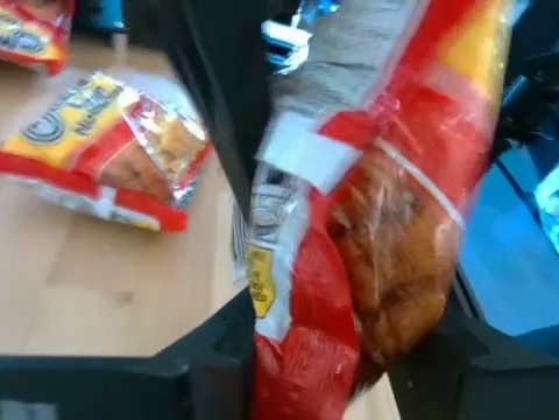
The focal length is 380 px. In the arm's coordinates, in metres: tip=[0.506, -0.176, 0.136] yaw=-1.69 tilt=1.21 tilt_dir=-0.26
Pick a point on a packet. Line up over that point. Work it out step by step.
Packet: pixel (312, 349)
Going straight down, the gripper lands at: (327, 279)
Gap right in the picture ~ -0.014 m
Gap up in the picture ~ -0.034 m
Picture right, in the arm's axes = (cos(yaw), sin(yaw)) = (cos(-1.69), sin(-1.69)) = (-0.119, -0.993)
Picture up, in the arm's axes = (-sin(yaw), cos(yaw)) = (0.993, -0.119)
Move = gap right * picture right + gap up * picture up = -0.014 * (-0.119, -0.993) + (-0.034) * (0.993, -0.119) = (-0.032, 0.018) m
Target = tip + move = (0.506, -0.176) + (-0.032, 0.018) = (0.474, -0.158) m
Distance to move = sqrt((-0.032)**2 + 0.018**2) = 0.037 m
Already lined up (within 0.02 m)? 0.037 >= 0.02, so no
